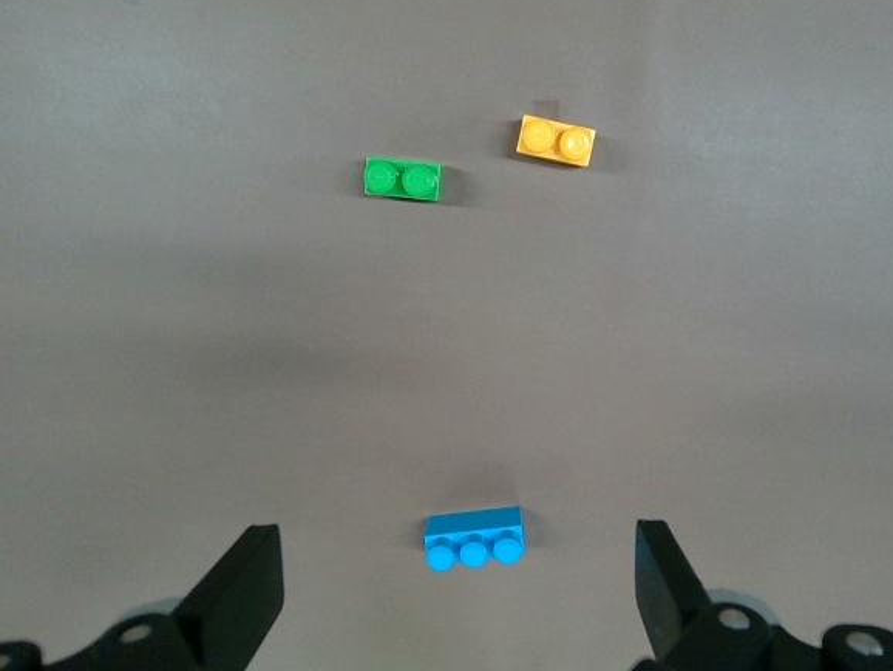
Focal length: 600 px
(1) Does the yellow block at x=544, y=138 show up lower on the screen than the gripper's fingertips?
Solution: No.
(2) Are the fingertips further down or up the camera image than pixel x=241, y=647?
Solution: The fingertips are further up in the camera image.
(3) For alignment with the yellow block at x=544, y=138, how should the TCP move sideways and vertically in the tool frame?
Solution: Shift 0.047 m to the right and 0.172 m up.
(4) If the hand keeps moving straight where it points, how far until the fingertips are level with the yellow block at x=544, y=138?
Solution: About 0.351 m.
